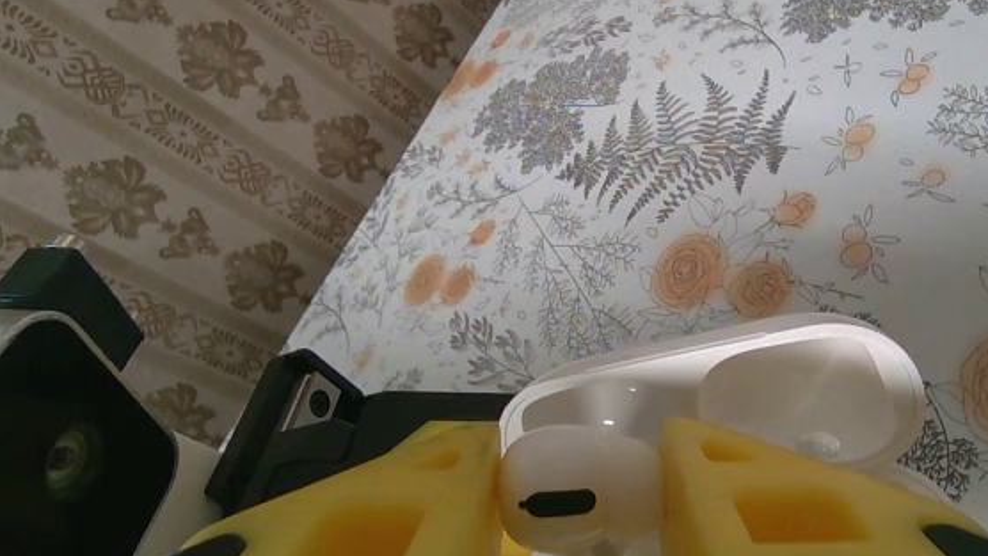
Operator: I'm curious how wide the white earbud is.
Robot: ~0.7 in
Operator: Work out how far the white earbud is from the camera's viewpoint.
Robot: ~3.1 in
